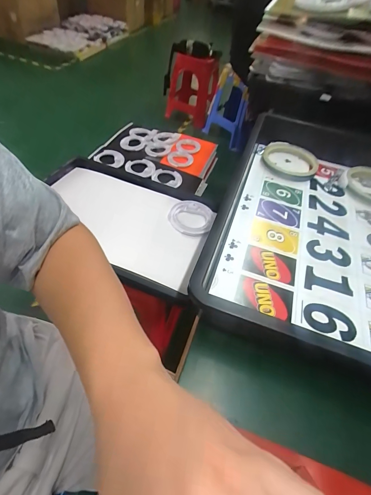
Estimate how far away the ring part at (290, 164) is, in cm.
64.4
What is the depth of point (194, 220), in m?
0.825
